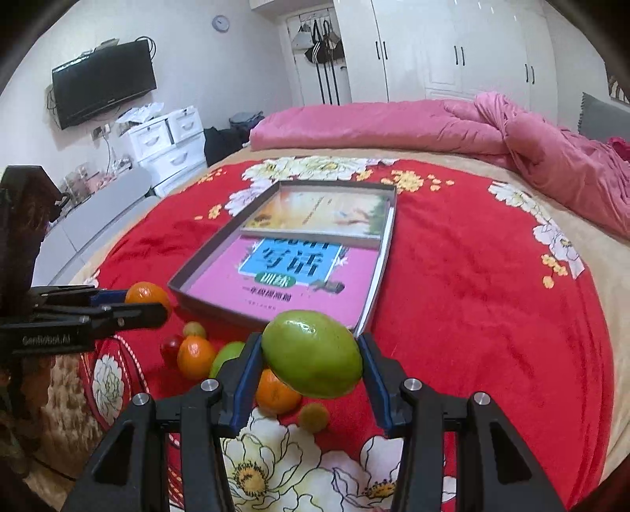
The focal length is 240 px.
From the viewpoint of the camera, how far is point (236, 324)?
0.227 m

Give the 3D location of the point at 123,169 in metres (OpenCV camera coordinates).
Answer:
(-1.117, -0.631, 1.003)

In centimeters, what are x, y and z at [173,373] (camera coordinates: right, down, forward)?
(-14.1, 10.0, 20.3)

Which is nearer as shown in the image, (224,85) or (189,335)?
(189,335)

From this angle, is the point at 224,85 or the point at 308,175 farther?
the point at 224,85

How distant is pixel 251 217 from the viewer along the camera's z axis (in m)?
0.377

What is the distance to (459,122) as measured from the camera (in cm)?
53.6

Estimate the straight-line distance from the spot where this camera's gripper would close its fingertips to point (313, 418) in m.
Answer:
0.069

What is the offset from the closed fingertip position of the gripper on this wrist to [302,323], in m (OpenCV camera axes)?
(-0.005, -0.016, -0.025)

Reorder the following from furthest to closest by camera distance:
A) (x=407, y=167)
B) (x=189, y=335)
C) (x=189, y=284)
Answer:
(x=407, y=167) → (x=189, y=284) → (x=189, y=335)

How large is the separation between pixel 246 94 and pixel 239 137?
105.4 centimetres

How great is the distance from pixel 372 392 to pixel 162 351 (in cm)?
21.9

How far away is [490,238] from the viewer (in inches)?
10.20

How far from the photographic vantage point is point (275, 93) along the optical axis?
7.976 feet

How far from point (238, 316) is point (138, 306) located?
89 millimetres

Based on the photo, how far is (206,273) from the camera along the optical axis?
0.301 m

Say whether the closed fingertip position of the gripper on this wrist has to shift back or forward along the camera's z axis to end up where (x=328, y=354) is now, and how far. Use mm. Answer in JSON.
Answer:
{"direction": "back", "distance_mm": 33}

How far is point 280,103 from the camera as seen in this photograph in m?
2.581

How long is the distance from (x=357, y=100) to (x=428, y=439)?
112.07 inches

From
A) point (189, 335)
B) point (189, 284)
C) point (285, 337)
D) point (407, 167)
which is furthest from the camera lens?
point (407, 167)

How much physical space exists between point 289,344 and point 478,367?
16.6 centimetres

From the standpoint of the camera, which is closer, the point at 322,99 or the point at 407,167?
the point at 407,167

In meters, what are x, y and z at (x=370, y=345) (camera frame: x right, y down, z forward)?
(0.026, 0.031, 0.103)

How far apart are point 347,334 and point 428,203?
328mm

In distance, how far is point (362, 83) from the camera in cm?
191.8

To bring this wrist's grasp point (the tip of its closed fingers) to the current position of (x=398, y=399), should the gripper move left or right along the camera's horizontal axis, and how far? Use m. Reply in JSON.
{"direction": "right", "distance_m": 0.028}

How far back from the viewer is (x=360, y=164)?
0.506m
